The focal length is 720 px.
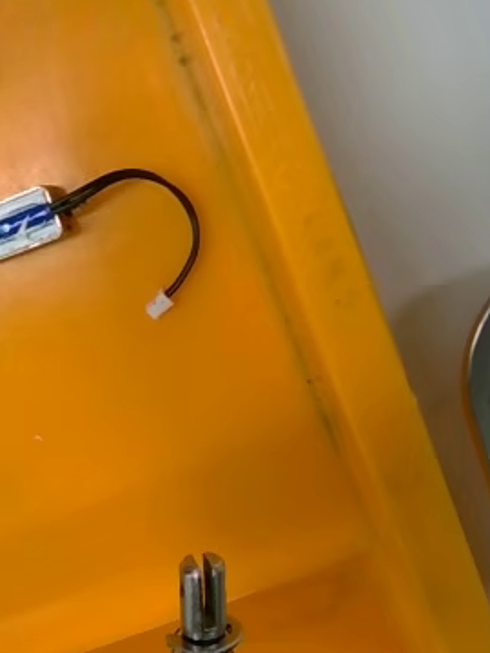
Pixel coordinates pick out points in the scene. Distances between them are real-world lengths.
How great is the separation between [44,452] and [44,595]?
0.056 m

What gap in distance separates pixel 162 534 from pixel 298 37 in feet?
0.548

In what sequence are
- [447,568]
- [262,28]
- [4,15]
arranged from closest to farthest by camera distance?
[262,28], [447,568], [4,15]

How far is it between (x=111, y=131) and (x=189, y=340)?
0.225 feet

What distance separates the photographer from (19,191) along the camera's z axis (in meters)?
0.222

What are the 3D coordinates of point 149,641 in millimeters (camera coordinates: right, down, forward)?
(-34, 114, 249)

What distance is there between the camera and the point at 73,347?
232mm

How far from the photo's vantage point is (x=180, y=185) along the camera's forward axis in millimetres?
223

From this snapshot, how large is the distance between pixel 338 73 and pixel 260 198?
78 mm

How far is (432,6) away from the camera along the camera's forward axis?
21.7 cm

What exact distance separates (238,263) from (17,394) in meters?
0.086

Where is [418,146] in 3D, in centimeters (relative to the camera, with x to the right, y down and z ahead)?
(5.2, -5.4, 22.4)

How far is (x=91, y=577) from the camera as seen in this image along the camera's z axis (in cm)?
24.9

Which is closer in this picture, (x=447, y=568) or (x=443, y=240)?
(x=447, y=568)

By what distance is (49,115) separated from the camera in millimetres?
218

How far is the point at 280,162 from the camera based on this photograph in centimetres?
15.9

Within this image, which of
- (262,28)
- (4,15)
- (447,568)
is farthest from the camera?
(4,15)

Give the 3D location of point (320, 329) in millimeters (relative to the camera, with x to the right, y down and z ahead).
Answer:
(17, 1, 166)

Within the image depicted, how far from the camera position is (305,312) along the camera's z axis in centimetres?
16.6

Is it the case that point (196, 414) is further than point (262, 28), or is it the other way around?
point (196, 414)

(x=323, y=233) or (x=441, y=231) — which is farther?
(x=441, y=231)

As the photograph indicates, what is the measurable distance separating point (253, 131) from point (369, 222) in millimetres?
80

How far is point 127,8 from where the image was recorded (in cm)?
21.4
